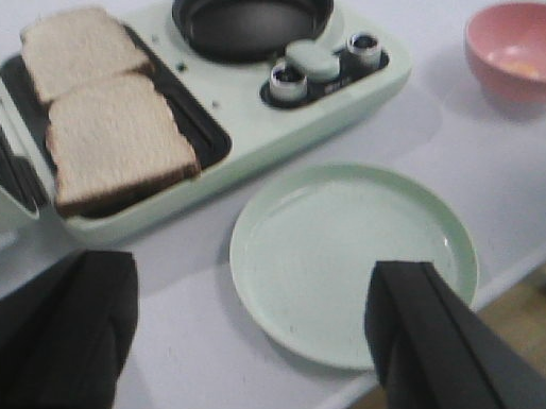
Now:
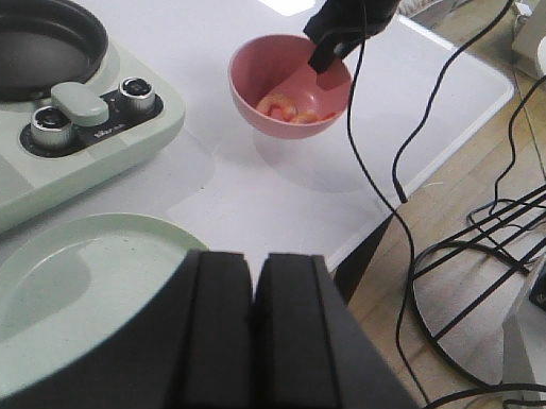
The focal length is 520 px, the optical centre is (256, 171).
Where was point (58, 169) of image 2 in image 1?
[294, 120]
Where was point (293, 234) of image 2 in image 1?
[535, 188]
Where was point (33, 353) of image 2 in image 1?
[277, 280]
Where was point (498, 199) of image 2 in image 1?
out of view
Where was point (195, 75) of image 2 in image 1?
[419, 27]
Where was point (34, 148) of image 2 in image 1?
[272, 102]
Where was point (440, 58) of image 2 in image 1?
out of view
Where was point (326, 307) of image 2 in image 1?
on the gripper
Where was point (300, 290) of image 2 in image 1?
on the gripper
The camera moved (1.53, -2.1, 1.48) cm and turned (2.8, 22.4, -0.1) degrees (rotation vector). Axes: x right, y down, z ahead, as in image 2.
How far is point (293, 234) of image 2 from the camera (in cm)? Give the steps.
Match in image 1: (535, 188)
Lens distortion: small
With the camera's turn undone = (535, 188) rotated by (-2.8, -22.4, 0.1) degrees = (309, 211)
Disparity in y = 211 - 234 = -23 px
Pixels from centre = 211 - 171 = 40 px
Depth = (focal length * move down - pixels from centre * move ahead) / disparity = (520 * (-2.1) - 40 * 1.48) / (-23) = (-1092 - 59.2) / (-23) = -1151.2 / (-23) = 50.1 cm
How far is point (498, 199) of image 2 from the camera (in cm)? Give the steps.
Match in image 1: out of view, so can't triangulate
Estimated depth ≈ 186.0 cm
